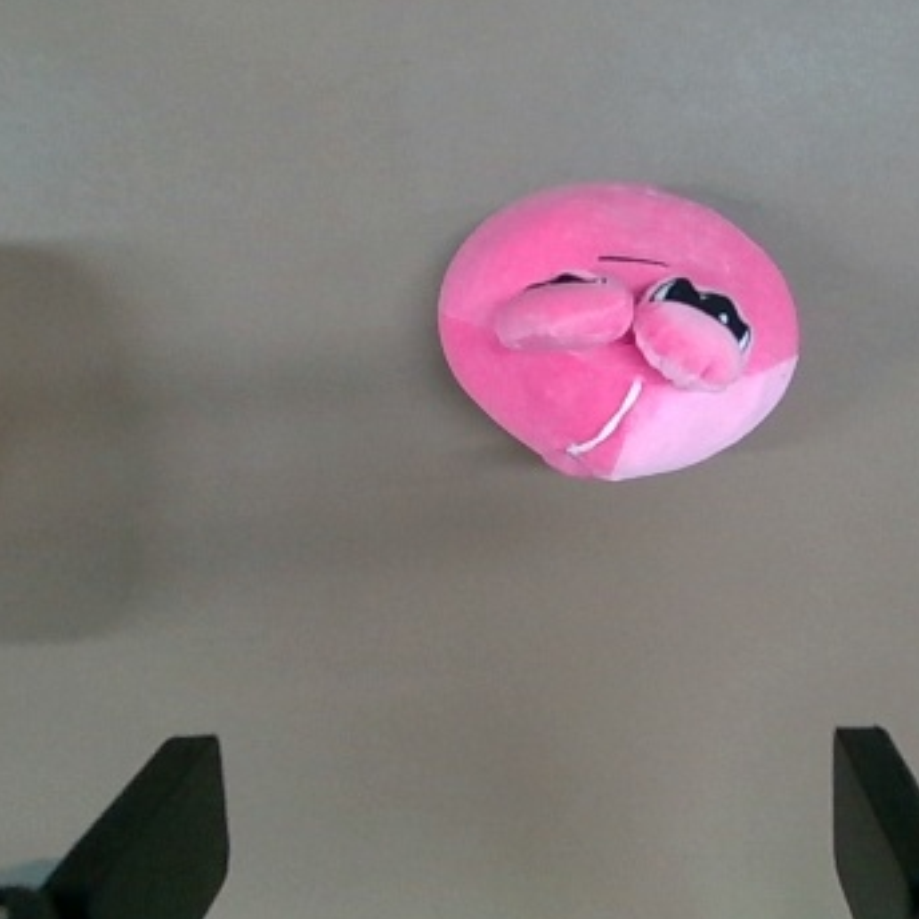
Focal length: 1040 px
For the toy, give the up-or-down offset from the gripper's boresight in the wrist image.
up: 45 mm
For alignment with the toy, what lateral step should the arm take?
right: 23 mm
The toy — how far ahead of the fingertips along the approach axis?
294 mm
